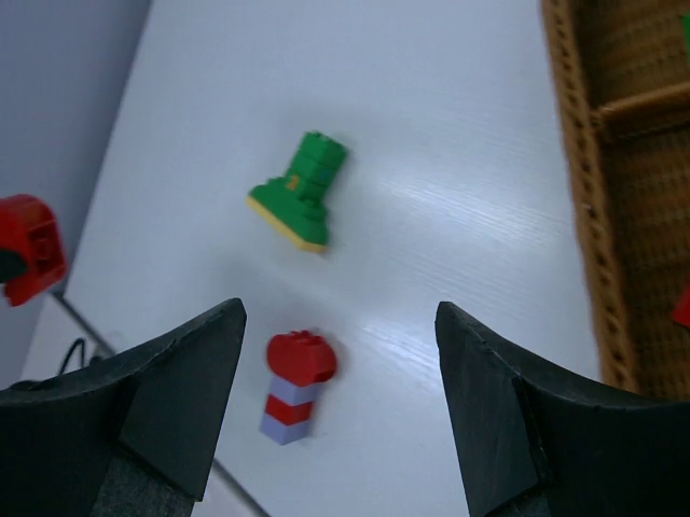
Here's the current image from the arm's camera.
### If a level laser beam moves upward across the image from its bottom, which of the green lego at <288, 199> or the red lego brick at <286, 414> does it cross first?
The red lego brick.

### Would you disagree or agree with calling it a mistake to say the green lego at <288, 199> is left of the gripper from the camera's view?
Disagree.

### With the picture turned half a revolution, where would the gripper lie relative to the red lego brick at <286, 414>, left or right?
Left.

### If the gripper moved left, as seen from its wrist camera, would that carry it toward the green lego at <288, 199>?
Yes.

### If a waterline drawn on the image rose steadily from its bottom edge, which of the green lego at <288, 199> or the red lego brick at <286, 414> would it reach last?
The green lego.

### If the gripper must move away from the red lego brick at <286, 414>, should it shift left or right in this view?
Right.

